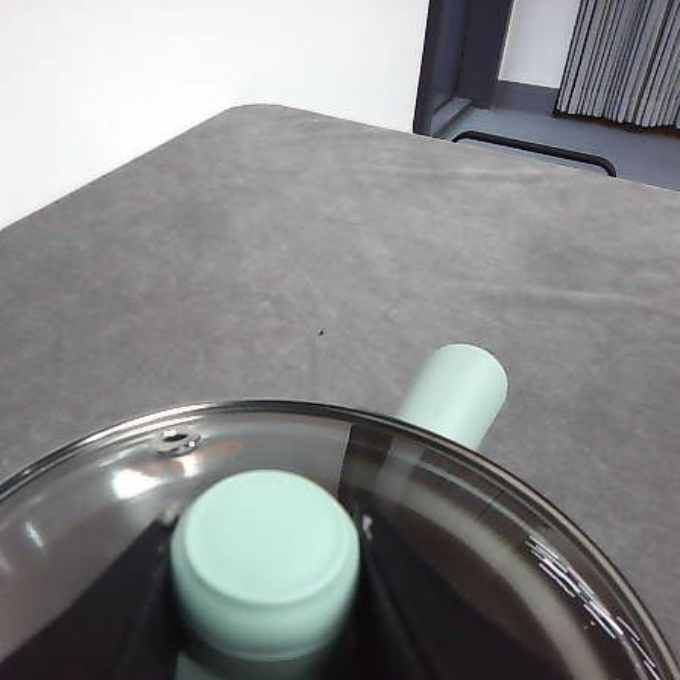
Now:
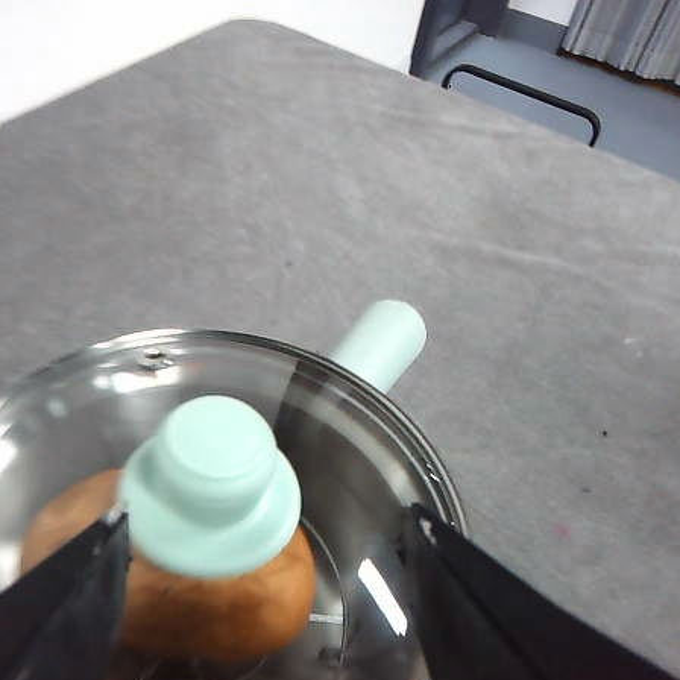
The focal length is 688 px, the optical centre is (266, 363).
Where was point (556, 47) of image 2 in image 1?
[551, 110]
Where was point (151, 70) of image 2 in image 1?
[154, 161]
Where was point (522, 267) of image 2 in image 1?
[583, 307]
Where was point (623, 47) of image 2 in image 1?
[618, 101]
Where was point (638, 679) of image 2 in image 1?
on the gripper
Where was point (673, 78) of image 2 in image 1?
[673, 123]
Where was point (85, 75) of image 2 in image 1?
[88, 173]
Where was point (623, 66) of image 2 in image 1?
[621, 118]
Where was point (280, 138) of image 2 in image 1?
[294, 209]
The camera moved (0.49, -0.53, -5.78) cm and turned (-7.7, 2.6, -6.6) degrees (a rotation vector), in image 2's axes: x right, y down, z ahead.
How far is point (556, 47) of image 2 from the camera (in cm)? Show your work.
Same point in image 1: (551, 110)
Lens distortion: small
With the camera's turn undone = (551, 110) rotated by (7.7, -2.6, 6.6) degrees = (564, 40)
Parallax in x = 564 − 556 = 8 px, too small to triangulate
Depth ≈ 307.2 cm
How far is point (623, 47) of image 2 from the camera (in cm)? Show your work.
Same point in image 1: (618, 101)
Lens distortion: small
With the camera's turn undone = (618, 101) rotated by (7.7, -2.6, 6.6) degrees = (632, 40)
Parallax in x = 632 − 623 = 9 px, too small to triangulate
Depth ≈ 290.9 cm
